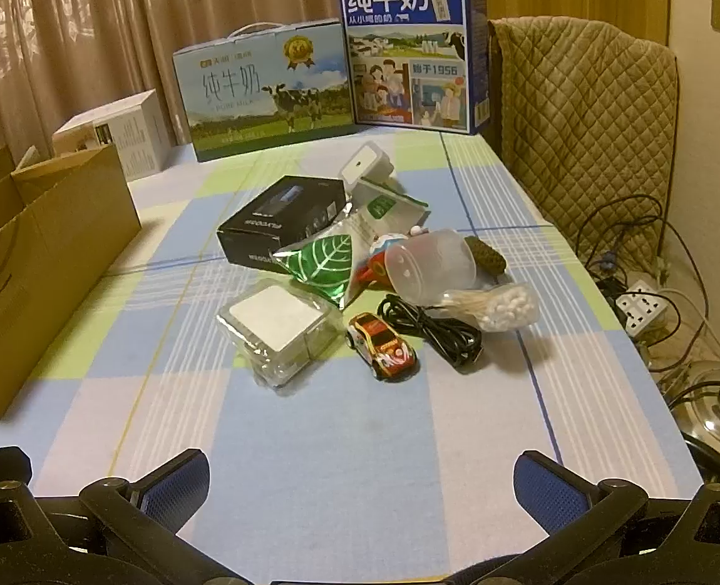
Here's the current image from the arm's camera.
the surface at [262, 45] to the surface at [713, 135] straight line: 824 mm
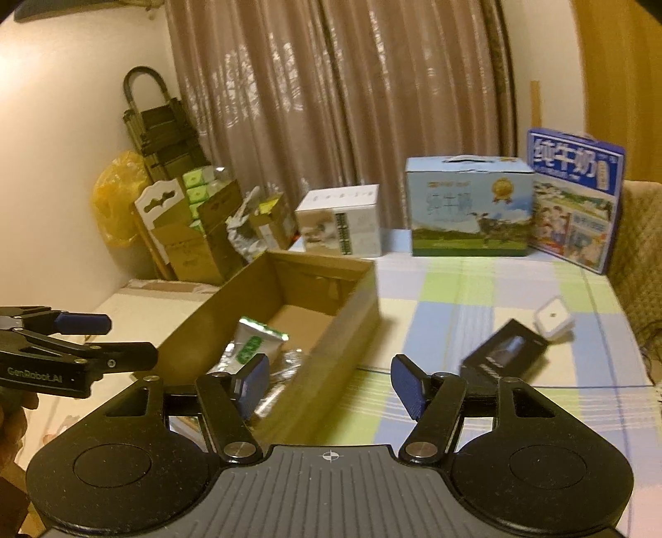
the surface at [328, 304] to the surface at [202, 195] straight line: 1167 mm
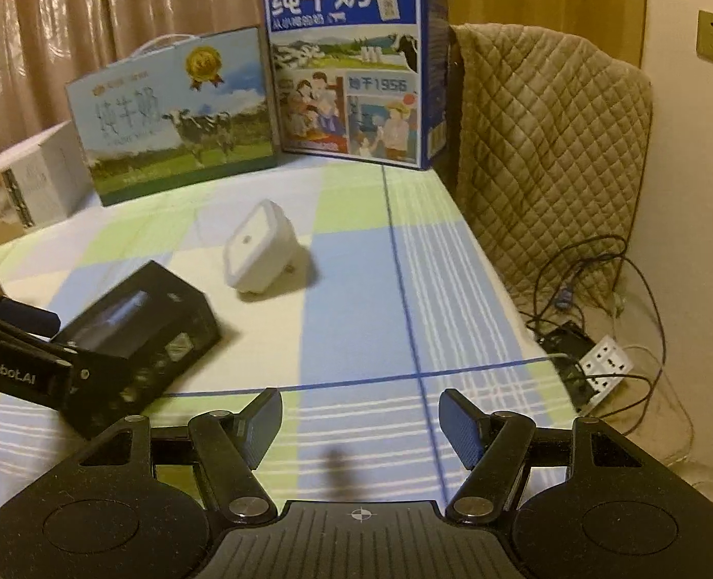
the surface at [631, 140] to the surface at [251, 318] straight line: 694 mm
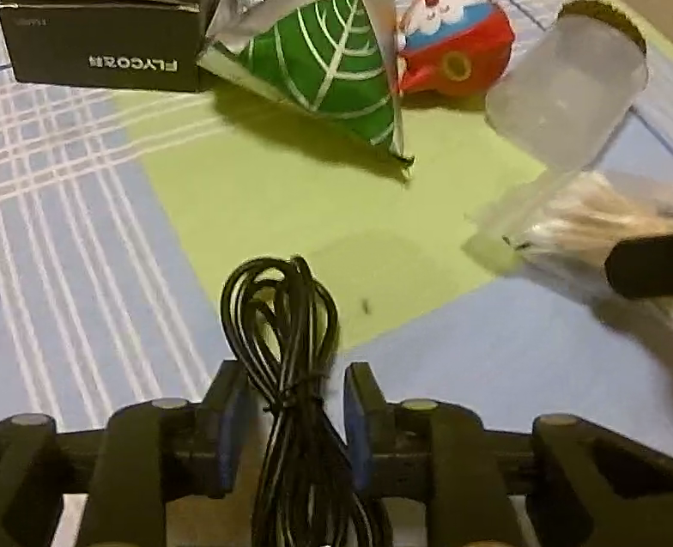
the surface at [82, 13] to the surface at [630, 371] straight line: 231 mm
